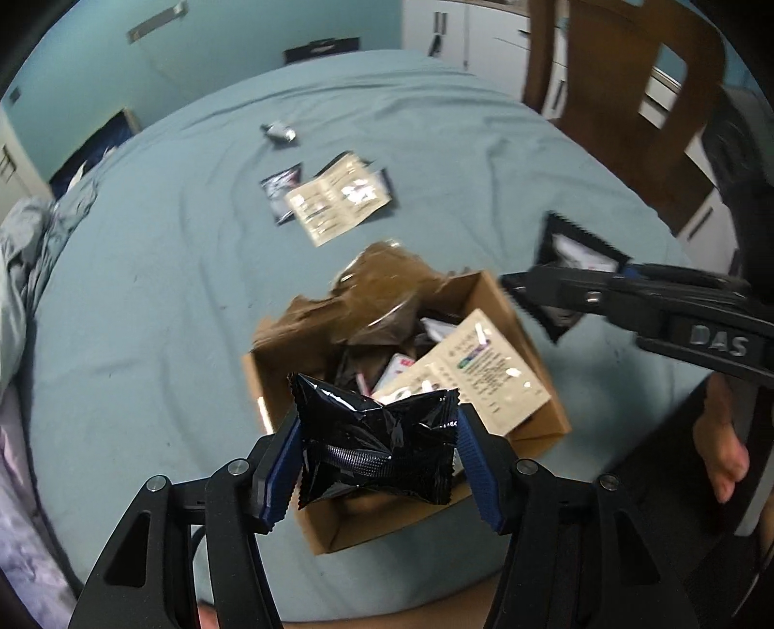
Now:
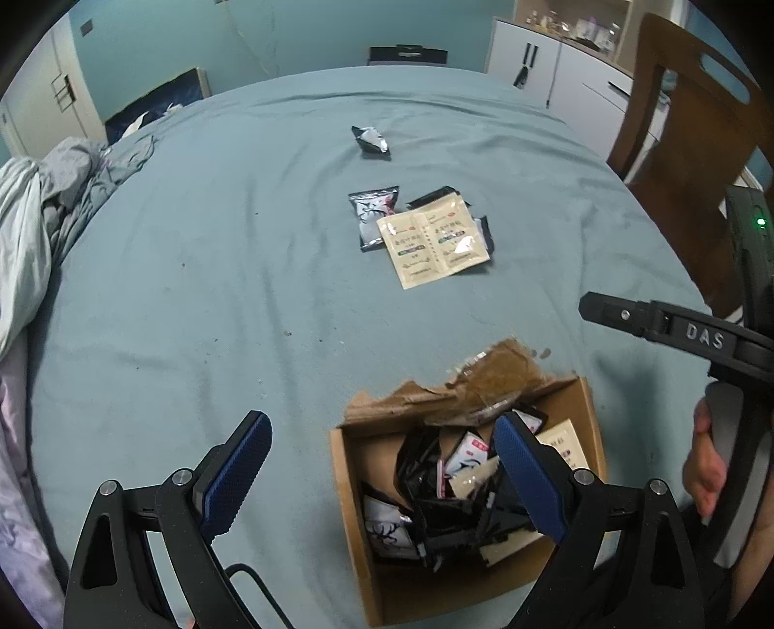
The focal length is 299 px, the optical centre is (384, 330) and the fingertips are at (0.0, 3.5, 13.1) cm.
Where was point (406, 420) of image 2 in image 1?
[310, 338]
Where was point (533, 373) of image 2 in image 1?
[422, 273]
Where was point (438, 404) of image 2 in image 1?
[328, 313]
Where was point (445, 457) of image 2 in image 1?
[370, 378]
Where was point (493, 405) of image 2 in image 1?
[391, 310]
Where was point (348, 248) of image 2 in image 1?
[266, 226]
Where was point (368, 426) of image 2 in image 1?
[276, 347]
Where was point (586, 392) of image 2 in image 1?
[491, 283]
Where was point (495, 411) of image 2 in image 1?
[396, 316]
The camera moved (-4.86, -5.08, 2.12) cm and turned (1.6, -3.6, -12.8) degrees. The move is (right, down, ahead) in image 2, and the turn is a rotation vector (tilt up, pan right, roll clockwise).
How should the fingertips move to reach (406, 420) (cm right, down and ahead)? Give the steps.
Same point in image 1: (310, 338)
Lens distortion: small
Without the rotation = (310, 338) rotated by (-1.6, 3.6, 12.8) degrees = (329, 332)
Disparity in y = 332 - 420 = -88 px
Pixels from centre = 332 - 330 = 2 px
Depth = (focal length × move down - pixels from centre × move ahead) / disparity = (299 × (-5.08) - 2 × 2.12) / (-88) = (-1518.92 - 4.24) / (-88) = -1523.16 / (-88) = 17.3 cm
Right of the camera ≈ 1.3 cm
Down from the camera ≈ 5.4 cm
Offset = (right, down, depth) - fingertips = (1.3, 5.4, 17.3) - (0.0, 3.5, 13.1) = (1.3, 1.9, 4.2) cm
Is that point where the fingertips would close? no
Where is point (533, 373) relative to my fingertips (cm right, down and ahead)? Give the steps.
Same point in image 1: (422, 273)
Lens distortion: too large to triangulate
Depth ≈ 16.9 cm
Right of the camera ≈ 9.3 cm
Down from the camera ≈ 2.7 cm
Offset = (right, down, depth) - fingertips = (9.3, 2.7, 16.9) - (0.0, 3.5, 13.1) = (9.3, -0.8, 3.8) cm
Is that point where the fingertips would close? no
